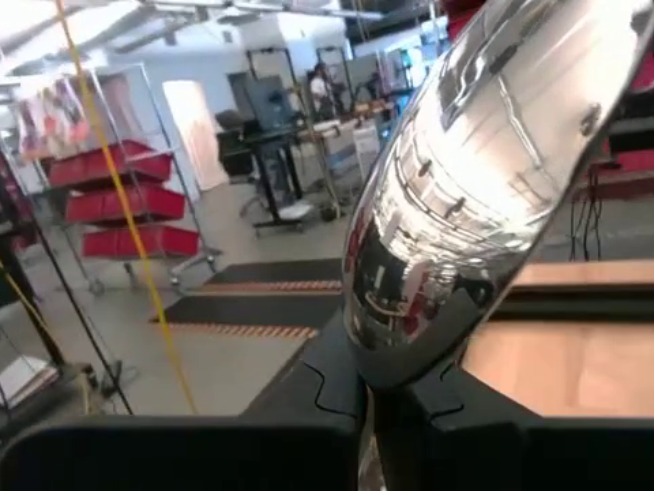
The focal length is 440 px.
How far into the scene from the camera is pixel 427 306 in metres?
0.068

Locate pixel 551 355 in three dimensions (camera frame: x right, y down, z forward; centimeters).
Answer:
(25.9, 12.7, 50.5)

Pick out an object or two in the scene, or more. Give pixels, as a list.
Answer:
- spoon (489,179)

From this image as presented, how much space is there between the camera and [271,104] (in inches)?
157.84

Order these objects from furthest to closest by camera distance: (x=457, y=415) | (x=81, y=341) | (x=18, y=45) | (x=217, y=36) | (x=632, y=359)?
1. (x=217, y=36)
2. (x=18, y=45)
3. (x=81, y=341)
4. (x=632, y=359)
5. (x=457, y=415)

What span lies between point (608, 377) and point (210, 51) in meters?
5.044

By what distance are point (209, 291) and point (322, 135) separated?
2.174m

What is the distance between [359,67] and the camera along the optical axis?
15.781 ft

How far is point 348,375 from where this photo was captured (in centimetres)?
6.9

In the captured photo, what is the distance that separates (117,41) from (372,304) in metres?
5.055

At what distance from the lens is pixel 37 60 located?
3827 millimetres

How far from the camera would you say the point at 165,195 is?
337.1cm

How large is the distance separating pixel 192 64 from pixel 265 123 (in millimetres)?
1356

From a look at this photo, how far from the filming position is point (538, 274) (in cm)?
66.1

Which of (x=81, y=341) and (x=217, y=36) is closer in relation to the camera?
(x=81, y=341)

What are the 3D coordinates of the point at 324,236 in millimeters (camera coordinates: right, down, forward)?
(-16, -76, 3829)

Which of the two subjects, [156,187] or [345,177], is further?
[345,177]

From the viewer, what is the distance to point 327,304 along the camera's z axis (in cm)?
261.3
